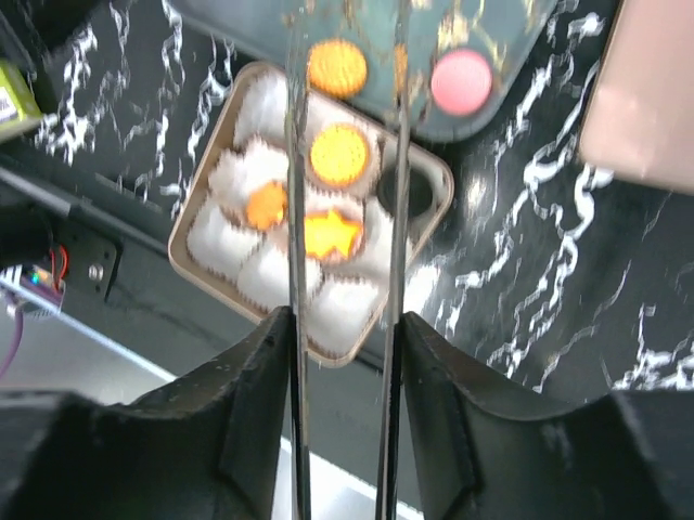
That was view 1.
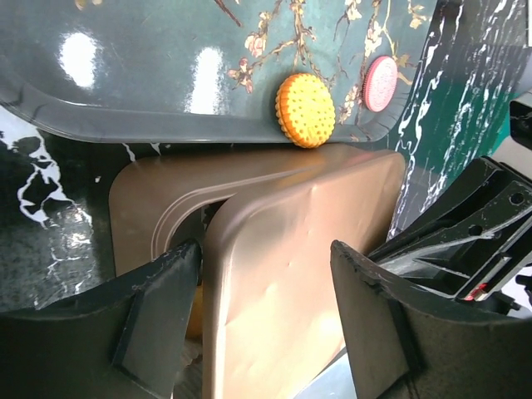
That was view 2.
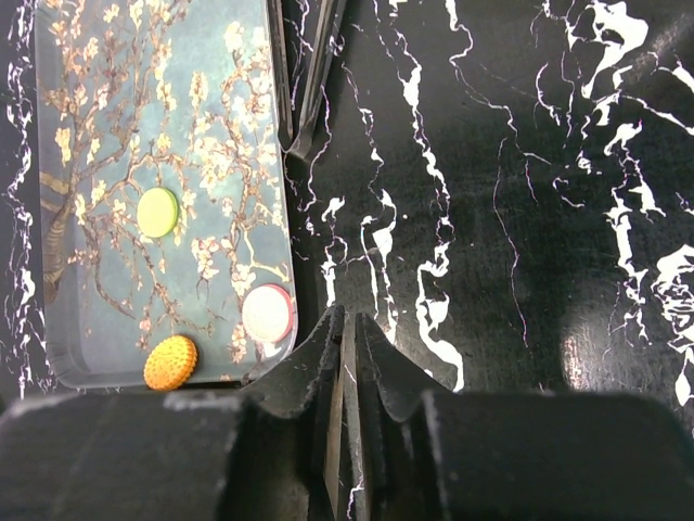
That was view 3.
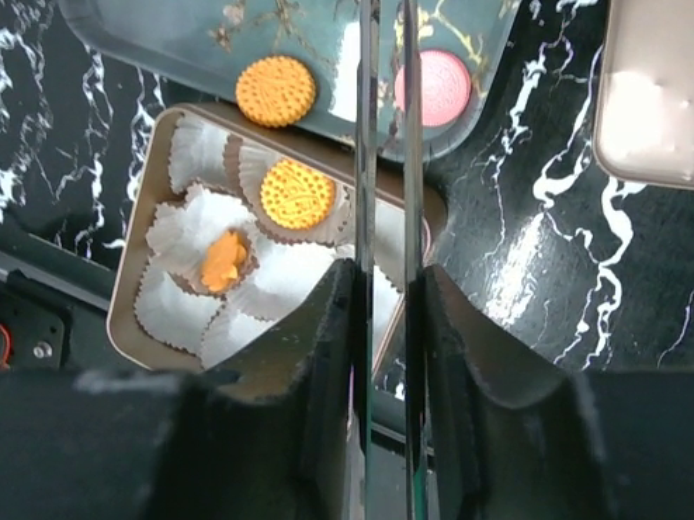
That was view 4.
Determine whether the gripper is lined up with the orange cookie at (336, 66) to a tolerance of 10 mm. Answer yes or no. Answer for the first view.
No

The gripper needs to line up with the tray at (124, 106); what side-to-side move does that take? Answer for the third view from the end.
64 mm left or so.

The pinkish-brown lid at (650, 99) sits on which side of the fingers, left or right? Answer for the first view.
Pretty sure it's right.

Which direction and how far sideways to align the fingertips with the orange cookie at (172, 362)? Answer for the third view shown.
Roughly 145 mm left.

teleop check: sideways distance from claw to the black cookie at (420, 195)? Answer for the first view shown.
57 mm right or so.

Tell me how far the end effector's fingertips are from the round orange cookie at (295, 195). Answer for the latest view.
Approximately 221 mm.

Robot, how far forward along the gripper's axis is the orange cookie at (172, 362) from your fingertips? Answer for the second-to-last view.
Approximately 82 mm.

